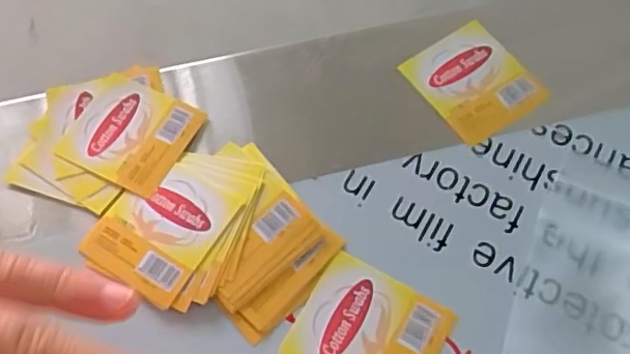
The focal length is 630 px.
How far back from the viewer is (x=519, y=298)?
0.202 metres

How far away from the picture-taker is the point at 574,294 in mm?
203

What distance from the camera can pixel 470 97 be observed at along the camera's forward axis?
23.6cm

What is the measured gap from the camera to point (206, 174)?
8.75 inches

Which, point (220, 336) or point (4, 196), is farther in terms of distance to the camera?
point (4, 196)

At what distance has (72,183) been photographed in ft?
0.734

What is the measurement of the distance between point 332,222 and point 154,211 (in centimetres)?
6.0

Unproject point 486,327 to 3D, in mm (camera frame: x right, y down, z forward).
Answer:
(54, 47, 198)

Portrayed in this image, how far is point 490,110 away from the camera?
0.234m

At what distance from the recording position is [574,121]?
230 millimetres

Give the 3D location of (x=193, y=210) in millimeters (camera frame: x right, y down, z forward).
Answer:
(-41, 11, 215)

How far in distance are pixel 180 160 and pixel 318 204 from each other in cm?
5.1

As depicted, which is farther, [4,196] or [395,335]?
[4,196]

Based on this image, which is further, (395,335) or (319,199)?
(319,199)

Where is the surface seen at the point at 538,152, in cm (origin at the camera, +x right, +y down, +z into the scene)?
(7.9, -0.9, 22.6)

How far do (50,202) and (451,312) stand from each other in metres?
0.142

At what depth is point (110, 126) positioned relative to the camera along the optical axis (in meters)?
0.234

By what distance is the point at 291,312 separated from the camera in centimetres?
20.2

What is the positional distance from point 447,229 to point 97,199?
0.396ft

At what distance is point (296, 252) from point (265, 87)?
0.069 meters

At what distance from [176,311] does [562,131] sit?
14.8 cm
